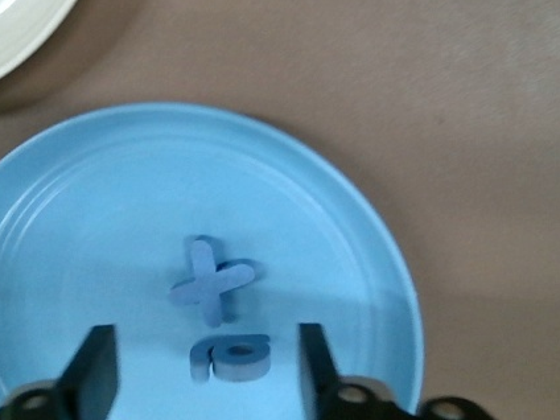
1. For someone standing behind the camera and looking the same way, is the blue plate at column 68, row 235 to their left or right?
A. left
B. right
A.
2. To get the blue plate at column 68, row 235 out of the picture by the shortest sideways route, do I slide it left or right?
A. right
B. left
B.
